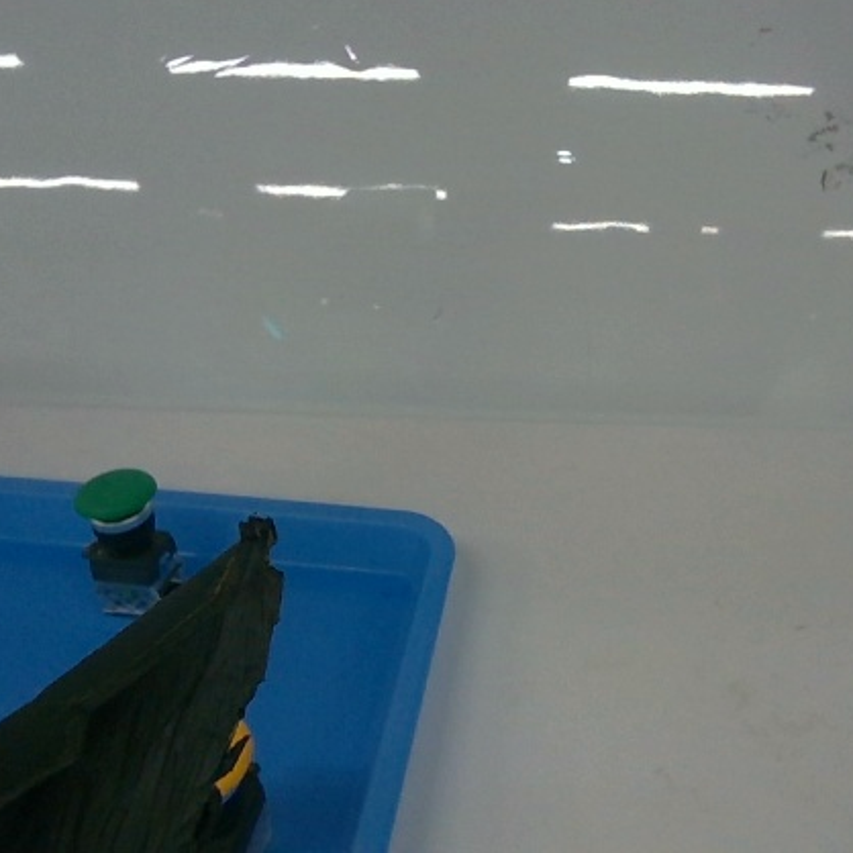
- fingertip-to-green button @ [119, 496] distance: 368 millimetres
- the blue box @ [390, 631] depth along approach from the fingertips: 229 millimetres
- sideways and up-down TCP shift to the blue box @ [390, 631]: left 92 millimetres, down 258 millimetres
